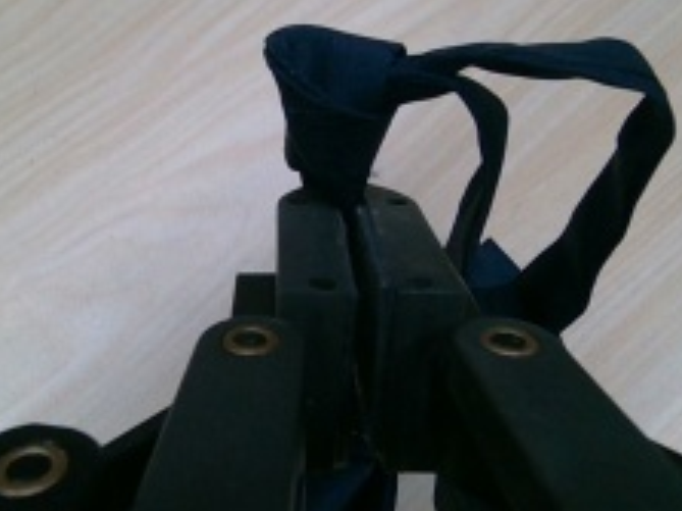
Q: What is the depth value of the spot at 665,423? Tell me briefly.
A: The spot at 665,423 lies at roughly 192 millimetres from the camera.
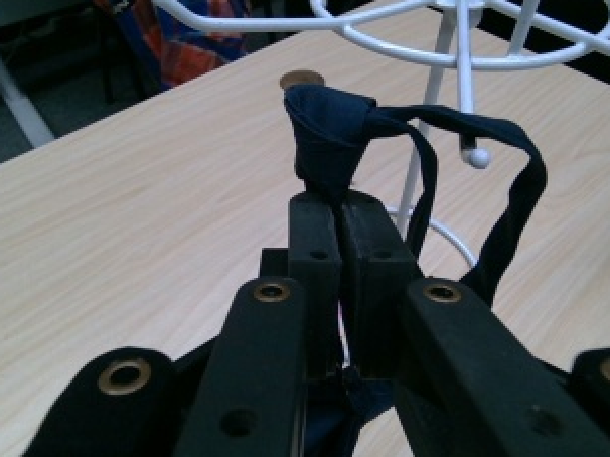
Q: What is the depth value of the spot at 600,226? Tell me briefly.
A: The spot at 600,226 lies at roughly 349 millimetres from the camera.
